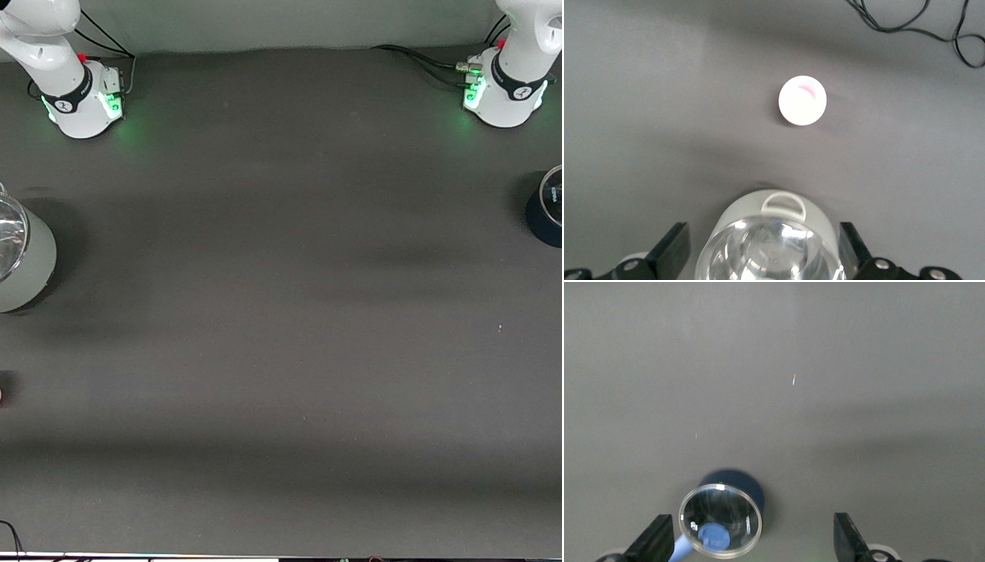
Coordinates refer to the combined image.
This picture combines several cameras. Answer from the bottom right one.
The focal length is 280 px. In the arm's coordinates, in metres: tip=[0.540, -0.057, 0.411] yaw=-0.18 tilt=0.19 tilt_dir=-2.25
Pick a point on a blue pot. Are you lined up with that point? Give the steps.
Blue pot: at (721, 520)
Where the gripper would land: (785, 405)
Offset right in the image ≈ -0.126 m
Offset up in the image ≈ -0.215 m
Image right, in the arm's axes = (cos(yaw), sin(yaw)) = (cos(-0.18), sin(-0.18)) = (0.984, -0.179)
Image up, in the arm's axes = (-sin(yaw), cos(yaw)) = (0.179, 0.984)
Move = offset right × image right + offset up × image up = -0.126 × (0.984, -0.179) + (-0.215) × (0.179, 0.984) = (-0.162, -0.189) m
Target = tip + move = (0.540, -0.057) + (-0.162, -0.189) = (0.378, -0.246) m
Distance to move = √((-0.162)² + (-0.189)²) = 0.249 m
Lined up (within 0.02 m)? 0.249 ≥ 0.02, so no
